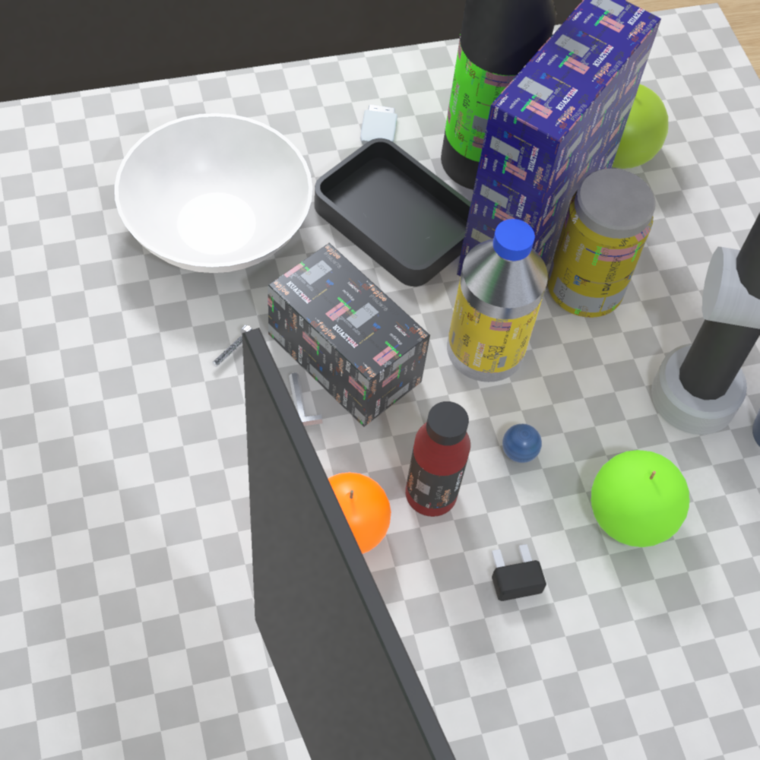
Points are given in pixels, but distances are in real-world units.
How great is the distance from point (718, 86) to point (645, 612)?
57.7 cm

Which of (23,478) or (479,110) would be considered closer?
(23,478)

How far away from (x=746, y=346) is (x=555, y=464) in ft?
0.59

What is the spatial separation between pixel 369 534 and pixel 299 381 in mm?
170

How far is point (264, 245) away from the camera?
3.704 ft

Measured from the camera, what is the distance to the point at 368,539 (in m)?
0.96

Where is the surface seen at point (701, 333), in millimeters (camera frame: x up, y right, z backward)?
(37, 252, -1002)

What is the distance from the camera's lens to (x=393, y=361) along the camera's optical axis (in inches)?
39.42

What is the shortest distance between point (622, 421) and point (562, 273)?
136 millimetres

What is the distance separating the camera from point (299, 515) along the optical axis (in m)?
0.56

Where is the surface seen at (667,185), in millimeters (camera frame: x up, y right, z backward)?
(184, 273, -1211)

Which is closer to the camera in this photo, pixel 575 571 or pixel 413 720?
pixel 413 720

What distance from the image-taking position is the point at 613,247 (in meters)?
1.03

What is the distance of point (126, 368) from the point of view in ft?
3.50

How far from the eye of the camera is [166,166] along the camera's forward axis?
3.777ft

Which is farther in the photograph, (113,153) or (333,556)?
(113,153)

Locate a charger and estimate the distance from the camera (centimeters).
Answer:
[517, 576], 97.4 centimeters

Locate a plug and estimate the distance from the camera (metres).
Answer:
[378, 124], 1.218 metres

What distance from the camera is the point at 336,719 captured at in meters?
0.65
